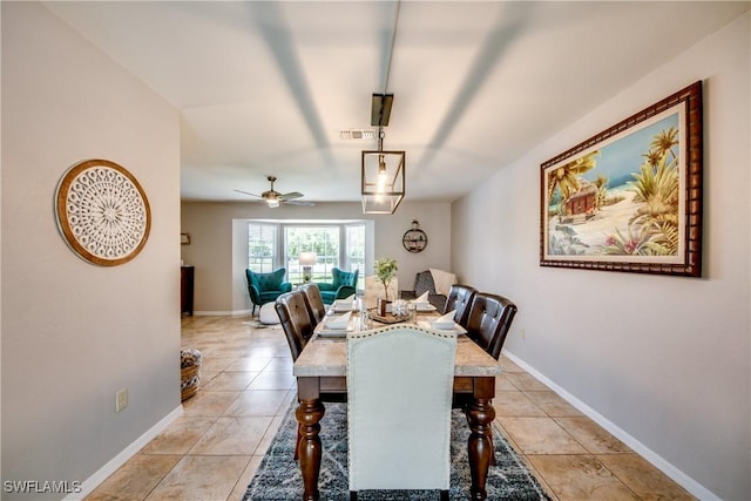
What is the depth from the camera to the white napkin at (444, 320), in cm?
189.0
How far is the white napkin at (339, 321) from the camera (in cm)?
193.0
